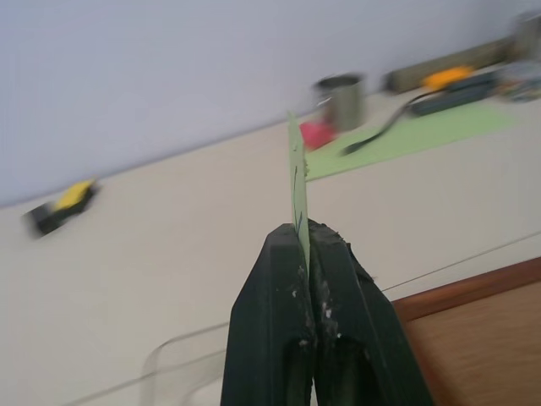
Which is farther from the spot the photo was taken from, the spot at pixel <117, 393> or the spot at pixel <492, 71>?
The spot at pixel <492, 71>.
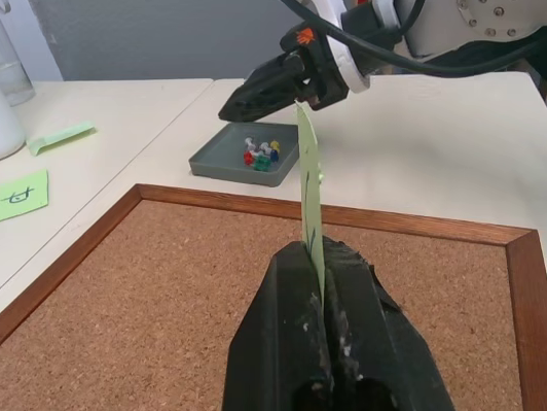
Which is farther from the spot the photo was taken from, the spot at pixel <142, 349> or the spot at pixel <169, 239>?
The spot at pixel <169, 239>.
